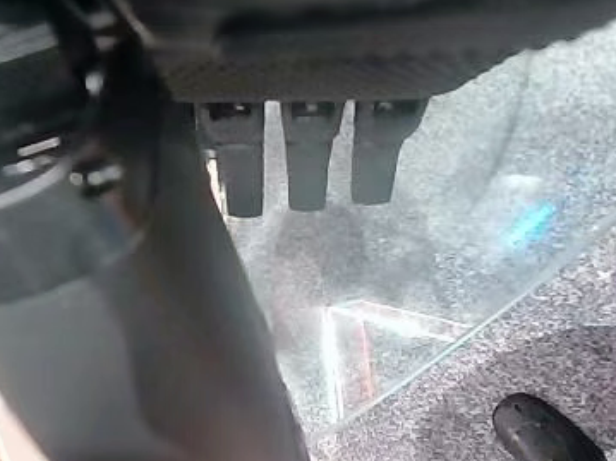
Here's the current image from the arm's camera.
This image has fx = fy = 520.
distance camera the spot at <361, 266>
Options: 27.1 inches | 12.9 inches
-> 27.1 inches
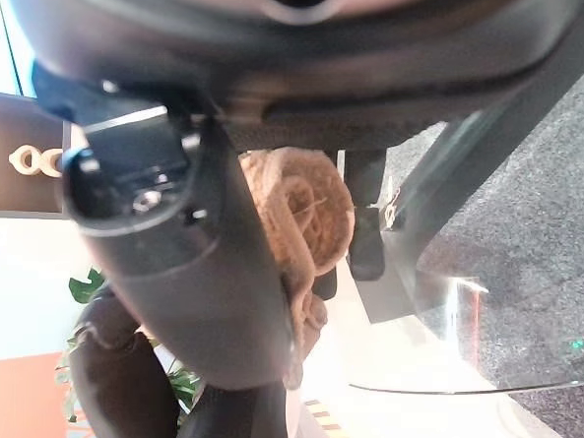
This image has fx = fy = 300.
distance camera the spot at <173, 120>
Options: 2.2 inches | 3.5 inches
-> 2.2 inches
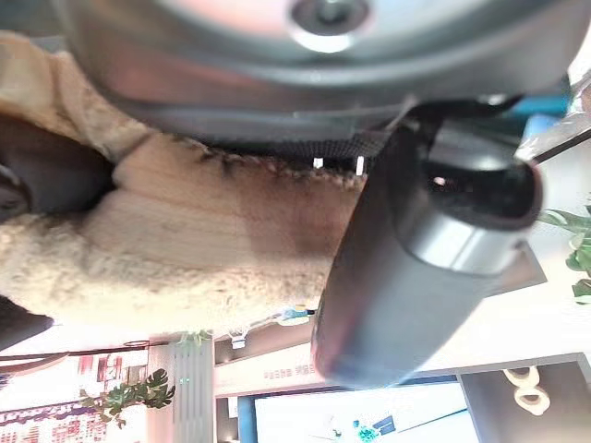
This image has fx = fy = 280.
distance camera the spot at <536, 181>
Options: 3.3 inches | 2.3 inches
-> 2.3 inches
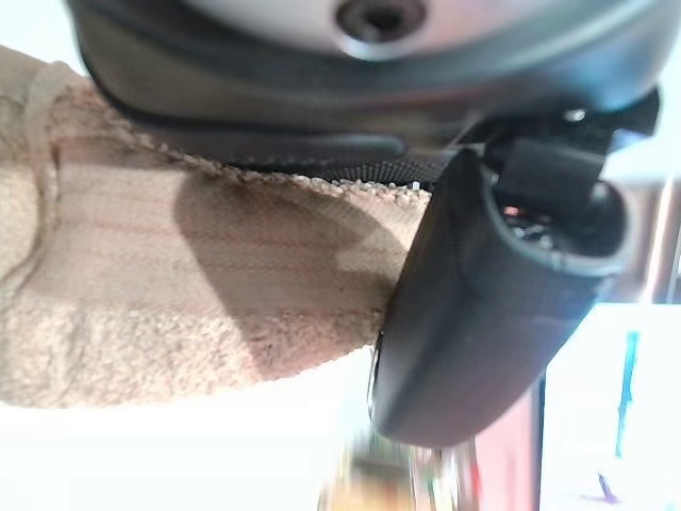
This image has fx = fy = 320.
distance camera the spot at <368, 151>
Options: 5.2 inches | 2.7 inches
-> 2.7 inches
